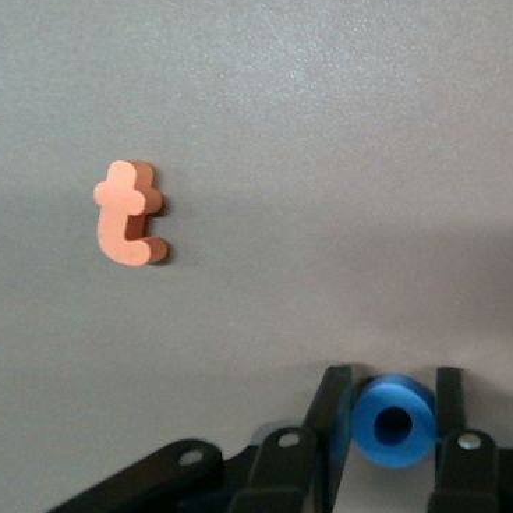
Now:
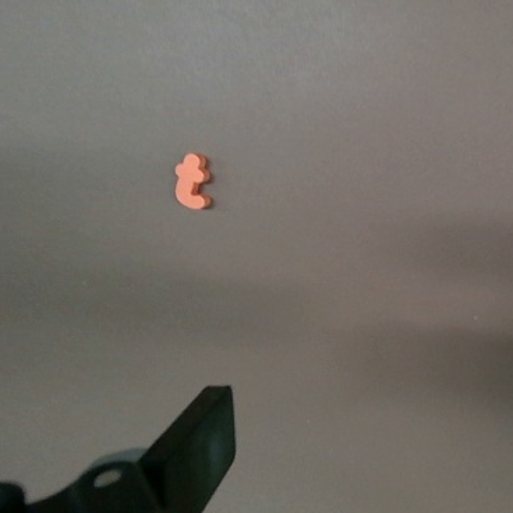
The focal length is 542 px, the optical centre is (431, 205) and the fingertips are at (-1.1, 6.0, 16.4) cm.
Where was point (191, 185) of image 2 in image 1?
[125, 221]
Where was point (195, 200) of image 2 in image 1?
[135, 249]
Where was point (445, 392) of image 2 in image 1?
out of view
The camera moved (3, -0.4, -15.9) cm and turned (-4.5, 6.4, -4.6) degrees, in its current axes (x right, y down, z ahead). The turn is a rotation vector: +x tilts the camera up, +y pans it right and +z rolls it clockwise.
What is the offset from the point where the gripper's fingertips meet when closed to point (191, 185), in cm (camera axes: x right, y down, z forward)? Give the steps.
Same point in image 1: (125, 221)
Lens distortion: small
With the camera's turn undone = (125, 221) rotated by (4.5, -6.4, 4.6) degrees = (40, 149)
Disparity in x = 40 - 191 = -151 px
Pixels from centre = 40 - 431 = -391 px
Depth = (focal length × move right - pixels from centre × move ahead) / disparity = (542 × 3 - (-391) × (-15.9)) / (-151) = (1626 - 6216.9) / (-151) = -4590.9 / (-151) = 30.4 cm
Right of the camera ≈ -13.6 cm
Down from the camera ≈ -1.2 cm
Offset = (right, down, depth) - fingertips = (-13.6, -1.2, 30.4) - (-1.1, 6.0, 16.4) = (-12.5, -7.2, 14.0) cm
Would the fingertips close on that exact spot? no
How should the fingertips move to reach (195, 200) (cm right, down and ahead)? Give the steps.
Same point in image 1: (135, 249)
Lens distortion: small
With the camera's turn undone = (135, 249) rotated by (4.5, -6.4, 4.6) degrees = (50, 180)
Disparity in x = 50 - 195 = -145 px
Pixels from centre = 50 - 431 = -381 px
Depth = (focal length × move right - pixels from centre × move ahead) / disparity = (542 × 3 - (-381) × (-15.9)) / (-145) = (1626 - 6057.9) / (-145) = -4431.9 / (-145) = 30.6 cm
Right of the camera = (x - centre x) × depth / focal length = (195 - 431) × 30.6 / 542 = -13.3 cm
Down from the camera = (y - centre y) × depth / focal length = (200 - 205) × 30.6 / 542 = -0.3 cm
Offset = (right, down, depth) - fingertips = (-13.3, -0.3, 30.6) - (-1.1, 6.0, 16.4) = (-12.2, -6.3, 14.2) cm
Would the fingertips close on that exact spot? no
